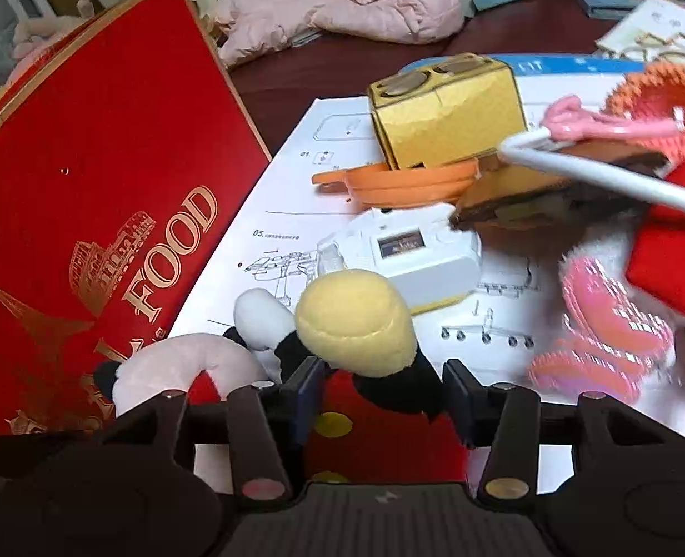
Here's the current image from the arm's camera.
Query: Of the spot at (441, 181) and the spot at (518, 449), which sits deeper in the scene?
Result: spot at (441, 181)
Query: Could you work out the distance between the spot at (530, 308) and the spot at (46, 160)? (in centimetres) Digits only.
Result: 30.8
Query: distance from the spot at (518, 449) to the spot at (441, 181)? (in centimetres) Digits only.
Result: 19.5
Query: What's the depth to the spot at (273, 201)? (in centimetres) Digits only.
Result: 37.3
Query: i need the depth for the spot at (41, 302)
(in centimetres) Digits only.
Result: 22.0
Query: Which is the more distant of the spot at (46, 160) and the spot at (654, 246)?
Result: spot at (46, 160)
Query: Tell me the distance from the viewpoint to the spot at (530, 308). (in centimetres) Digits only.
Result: 21.9
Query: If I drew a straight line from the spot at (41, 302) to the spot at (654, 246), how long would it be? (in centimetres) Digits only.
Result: 32.9
